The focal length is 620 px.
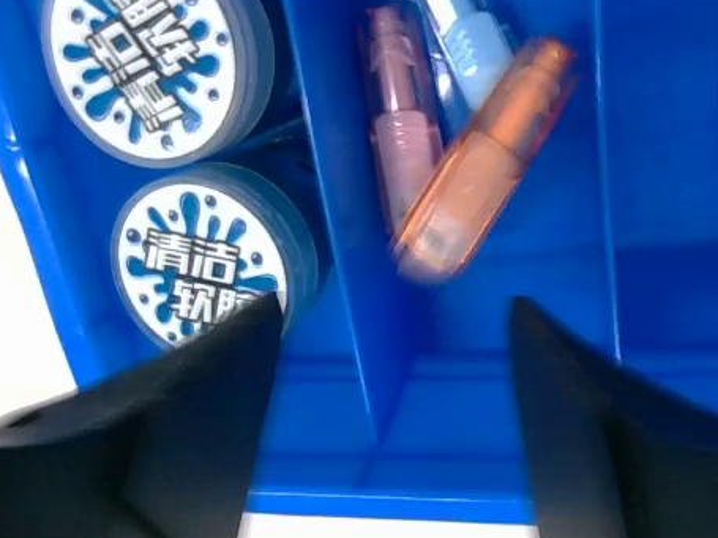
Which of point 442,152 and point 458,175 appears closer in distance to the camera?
point 458,175

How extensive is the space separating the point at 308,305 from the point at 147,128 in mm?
72

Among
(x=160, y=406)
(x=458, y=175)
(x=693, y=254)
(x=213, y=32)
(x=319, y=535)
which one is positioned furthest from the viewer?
(x=319, y=535)

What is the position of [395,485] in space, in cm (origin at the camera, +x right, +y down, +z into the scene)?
(1.2, 6.7, 19.7)

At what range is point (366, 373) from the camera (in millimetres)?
210

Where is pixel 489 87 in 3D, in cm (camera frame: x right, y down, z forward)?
(4.3, -5.9, 19.5)

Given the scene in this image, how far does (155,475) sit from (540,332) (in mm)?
69

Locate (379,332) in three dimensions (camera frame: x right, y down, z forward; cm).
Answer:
(0.8, 2.2, 22.3)

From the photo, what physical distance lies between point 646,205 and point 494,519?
0.119 m

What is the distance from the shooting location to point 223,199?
0.601 ft

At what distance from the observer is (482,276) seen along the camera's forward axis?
0.242 meters

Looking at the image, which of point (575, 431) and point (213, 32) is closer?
point (575, 431)

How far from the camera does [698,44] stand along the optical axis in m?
0.188

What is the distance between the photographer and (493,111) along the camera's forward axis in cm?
18.9

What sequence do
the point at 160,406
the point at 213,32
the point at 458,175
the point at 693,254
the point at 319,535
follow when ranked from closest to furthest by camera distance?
1. the point at 160,406
2. the point at 213,32
3. the point at 458,175
4. the point at 693,254
5. the point at 319,535

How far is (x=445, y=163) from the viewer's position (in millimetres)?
198

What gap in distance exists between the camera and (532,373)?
4.91 inches

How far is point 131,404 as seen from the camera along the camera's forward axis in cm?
8.6

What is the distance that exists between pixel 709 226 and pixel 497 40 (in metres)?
0.101

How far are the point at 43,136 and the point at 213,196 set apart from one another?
0.055 meters

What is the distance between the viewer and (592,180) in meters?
0.215

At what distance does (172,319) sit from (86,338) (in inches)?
1.15

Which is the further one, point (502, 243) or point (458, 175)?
point (502, 243)
